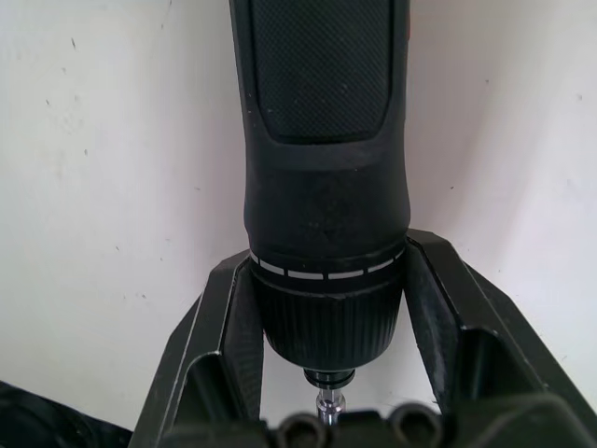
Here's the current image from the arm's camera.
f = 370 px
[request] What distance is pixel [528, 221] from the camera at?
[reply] 4.2 in
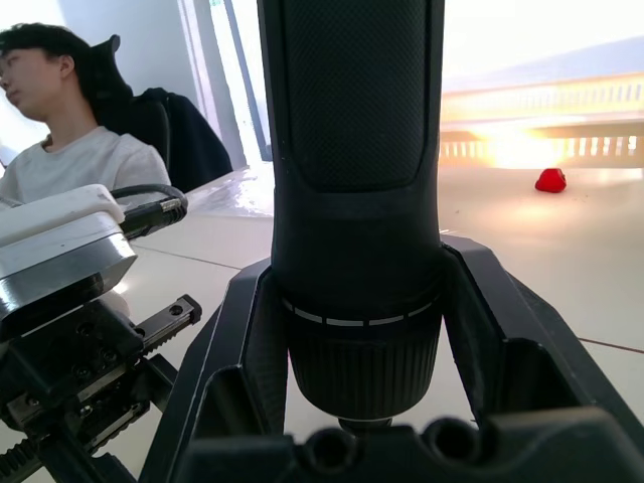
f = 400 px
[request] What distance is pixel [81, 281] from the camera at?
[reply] 4.2 in
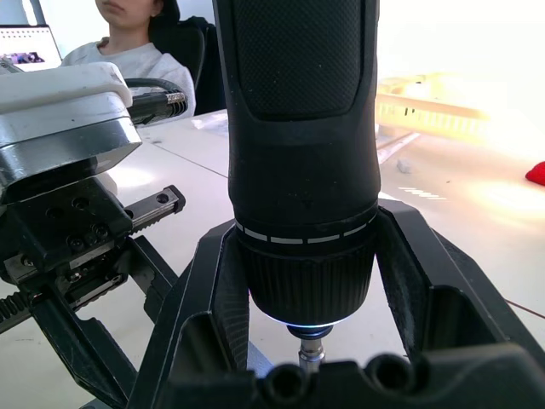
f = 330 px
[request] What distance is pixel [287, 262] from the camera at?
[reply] 3.1 in
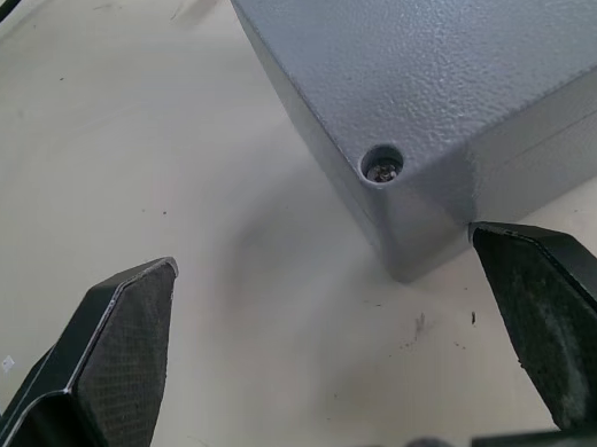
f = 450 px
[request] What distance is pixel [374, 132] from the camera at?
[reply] 3.2 in
